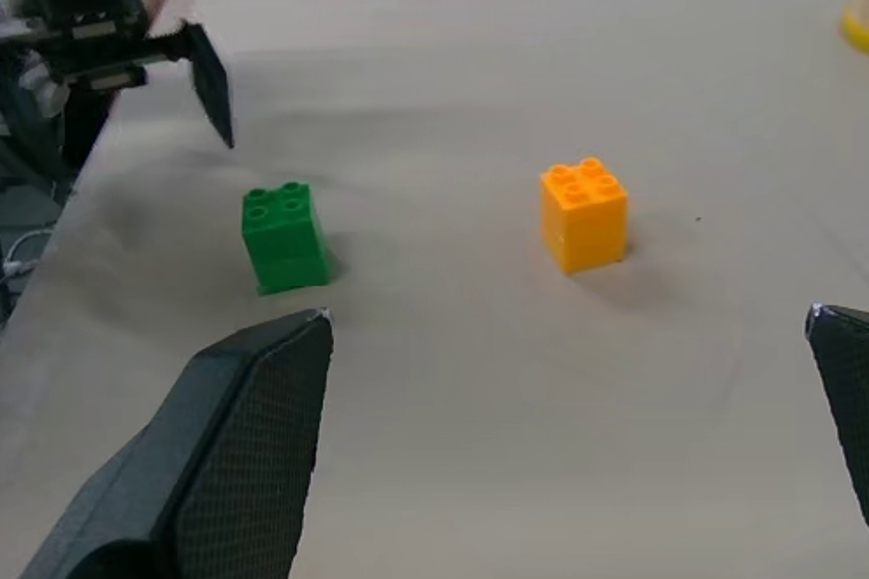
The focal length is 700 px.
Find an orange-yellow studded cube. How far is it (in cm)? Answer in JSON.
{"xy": [581, 195], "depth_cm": 27.5}
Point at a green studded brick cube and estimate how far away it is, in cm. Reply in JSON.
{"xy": [281, 235], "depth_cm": 28.0}
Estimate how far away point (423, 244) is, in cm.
30.1
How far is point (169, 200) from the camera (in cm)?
33.9
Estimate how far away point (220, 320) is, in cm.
27.5
